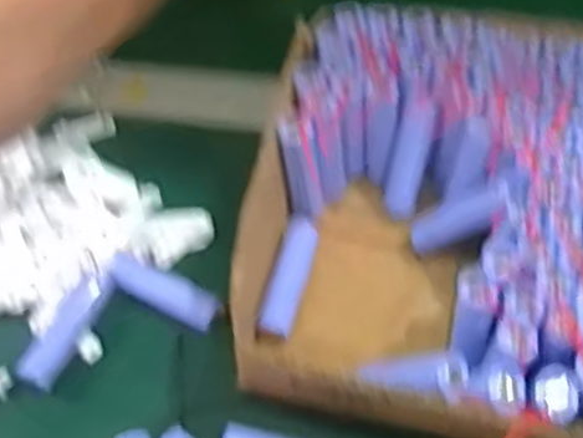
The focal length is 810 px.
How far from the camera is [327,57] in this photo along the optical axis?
0.45m

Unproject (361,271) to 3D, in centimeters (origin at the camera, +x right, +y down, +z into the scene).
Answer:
(3.8, 2.9, 44.1)

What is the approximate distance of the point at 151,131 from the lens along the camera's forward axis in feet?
1.73

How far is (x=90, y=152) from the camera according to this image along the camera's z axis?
504 mm

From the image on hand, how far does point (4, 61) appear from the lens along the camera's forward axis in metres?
0.33

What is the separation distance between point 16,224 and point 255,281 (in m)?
0.16

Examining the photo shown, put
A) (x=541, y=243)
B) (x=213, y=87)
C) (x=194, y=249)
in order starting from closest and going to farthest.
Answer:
1. (x=541, y=243)
2. (x=194, y=249)
3. (x=213, y=87)

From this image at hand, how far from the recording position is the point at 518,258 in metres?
0.37

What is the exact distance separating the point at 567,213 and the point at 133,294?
22.9 cm

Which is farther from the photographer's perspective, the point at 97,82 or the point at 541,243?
the point at 97,82

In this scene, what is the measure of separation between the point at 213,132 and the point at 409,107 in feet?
0.46

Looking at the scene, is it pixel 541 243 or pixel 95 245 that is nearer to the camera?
pixel 541 243

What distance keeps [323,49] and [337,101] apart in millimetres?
32

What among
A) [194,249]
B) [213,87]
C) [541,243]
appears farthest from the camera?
[213,87]

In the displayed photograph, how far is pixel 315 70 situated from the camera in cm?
44.2

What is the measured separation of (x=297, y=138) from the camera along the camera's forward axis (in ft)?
1.39

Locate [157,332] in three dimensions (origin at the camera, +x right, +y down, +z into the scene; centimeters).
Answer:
(-7.2, 6.1, 43.9)

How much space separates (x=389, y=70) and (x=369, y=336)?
14.2 cm

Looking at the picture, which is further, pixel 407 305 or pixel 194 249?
pixel 194 249

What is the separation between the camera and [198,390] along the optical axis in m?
0.43

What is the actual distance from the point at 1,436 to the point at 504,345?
256 mm

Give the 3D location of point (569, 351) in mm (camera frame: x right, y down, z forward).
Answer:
(120, 57, 346)

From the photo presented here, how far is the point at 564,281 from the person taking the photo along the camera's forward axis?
1.191 feet
